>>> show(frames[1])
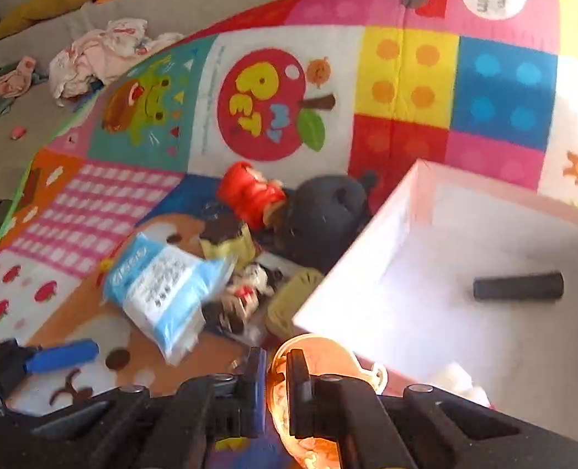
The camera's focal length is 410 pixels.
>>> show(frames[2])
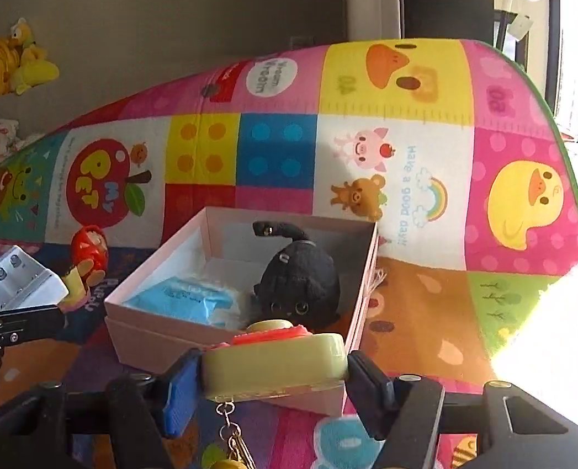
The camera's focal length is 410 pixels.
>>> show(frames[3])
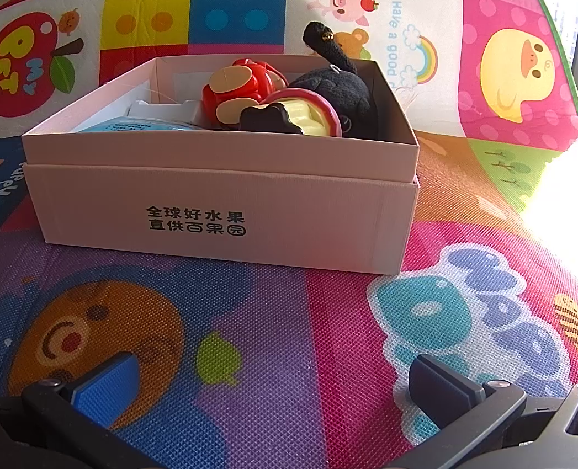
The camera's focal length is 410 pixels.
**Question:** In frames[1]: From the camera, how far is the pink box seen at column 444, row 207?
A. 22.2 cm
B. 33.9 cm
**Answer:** B. 33.9 cm

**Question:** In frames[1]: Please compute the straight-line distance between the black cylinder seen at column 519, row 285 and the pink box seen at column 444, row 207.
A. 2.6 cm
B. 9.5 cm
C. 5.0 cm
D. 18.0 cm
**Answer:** B. 9.5 cm

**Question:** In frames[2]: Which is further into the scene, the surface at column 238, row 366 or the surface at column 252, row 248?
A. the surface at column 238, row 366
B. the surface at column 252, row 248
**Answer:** B. the surface at column 252, row 248

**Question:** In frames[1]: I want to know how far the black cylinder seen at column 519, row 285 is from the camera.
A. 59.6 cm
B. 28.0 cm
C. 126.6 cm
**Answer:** B. 28.0 cm

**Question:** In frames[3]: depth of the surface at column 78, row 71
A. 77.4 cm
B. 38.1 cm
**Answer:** B. 38.1 cm

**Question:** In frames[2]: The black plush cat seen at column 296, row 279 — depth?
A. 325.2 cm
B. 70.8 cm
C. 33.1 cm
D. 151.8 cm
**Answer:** C. 33.1 cm

